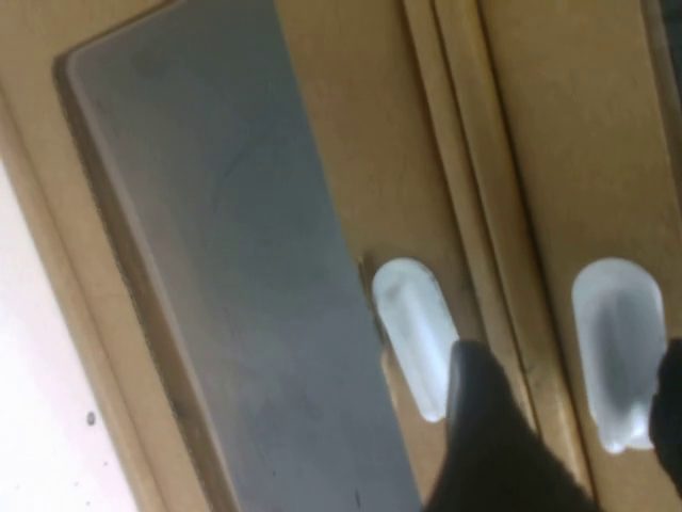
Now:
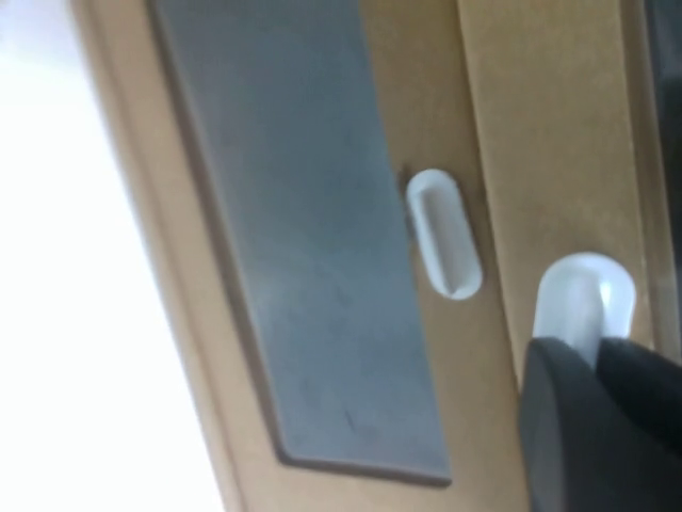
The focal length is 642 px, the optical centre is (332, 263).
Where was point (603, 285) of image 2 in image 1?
out of view
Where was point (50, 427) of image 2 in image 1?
out of view
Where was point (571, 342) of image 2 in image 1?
moved
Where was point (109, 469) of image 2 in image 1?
out of view
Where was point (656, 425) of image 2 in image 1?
on the gripper
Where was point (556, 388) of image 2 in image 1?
on the gripper
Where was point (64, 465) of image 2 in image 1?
out of view
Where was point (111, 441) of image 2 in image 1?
out of view
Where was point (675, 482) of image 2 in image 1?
on the gripper
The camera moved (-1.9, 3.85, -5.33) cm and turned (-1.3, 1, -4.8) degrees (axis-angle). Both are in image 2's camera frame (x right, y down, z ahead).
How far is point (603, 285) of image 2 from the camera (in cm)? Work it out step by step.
Match in image 1: out of view, so can't triangulate
Depth ≈ 11.7 cm
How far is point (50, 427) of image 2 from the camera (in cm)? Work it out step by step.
Match in image 1: out of view, so can't triangulate
Depth ≈ 22.6 cm
